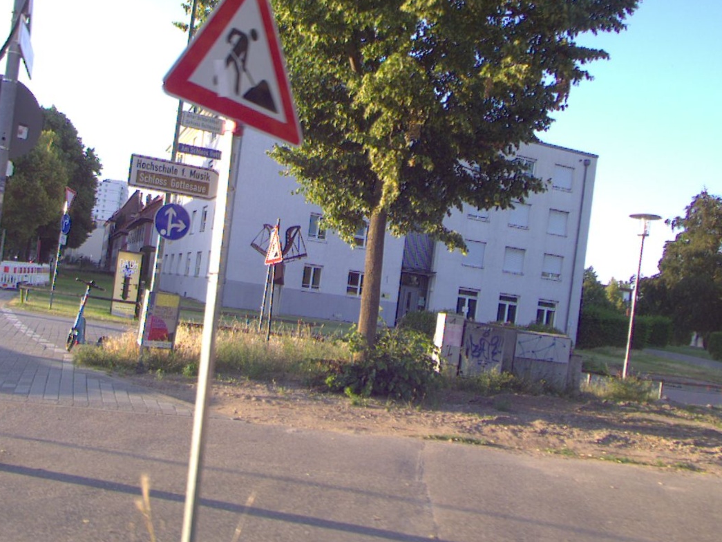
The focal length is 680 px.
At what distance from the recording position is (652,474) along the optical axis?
774 centimetres

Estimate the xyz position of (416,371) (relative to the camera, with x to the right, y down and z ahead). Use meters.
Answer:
(0.92, 1.63, 11.49)

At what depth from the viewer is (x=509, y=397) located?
12.4 metres

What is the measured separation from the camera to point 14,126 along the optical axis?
4.93m

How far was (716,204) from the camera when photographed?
72700 millimetres

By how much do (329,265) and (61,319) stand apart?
20.3 metres

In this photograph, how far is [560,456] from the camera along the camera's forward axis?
8.09 meters

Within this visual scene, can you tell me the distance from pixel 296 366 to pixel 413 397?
6.31ft

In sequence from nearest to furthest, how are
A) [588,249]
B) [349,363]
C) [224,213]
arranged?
[349,363]
[224,213]
[588,249]

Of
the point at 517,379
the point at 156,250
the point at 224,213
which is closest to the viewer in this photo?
the point at 517,379

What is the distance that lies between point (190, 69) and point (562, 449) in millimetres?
7339

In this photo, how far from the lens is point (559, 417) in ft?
37.1

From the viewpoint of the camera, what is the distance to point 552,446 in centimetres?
868

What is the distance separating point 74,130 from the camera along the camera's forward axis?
242 feet

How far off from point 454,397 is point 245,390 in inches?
167

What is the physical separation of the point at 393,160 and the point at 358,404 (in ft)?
11.0

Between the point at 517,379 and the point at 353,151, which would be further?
the point at 517,379

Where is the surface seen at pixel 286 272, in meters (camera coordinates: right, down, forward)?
(-4.11, 0.11, 36.72)

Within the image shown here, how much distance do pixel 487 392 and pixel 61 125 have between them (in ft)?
227

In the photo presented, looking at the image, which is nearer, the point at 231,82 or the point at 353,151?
the point at 231,82

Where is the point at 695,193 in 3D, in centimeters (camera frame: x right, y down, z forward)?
(3423, -758, 7407)

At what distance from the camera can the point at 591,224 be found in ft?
148

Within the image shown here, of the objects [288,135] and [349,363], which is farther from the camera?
[349,363]
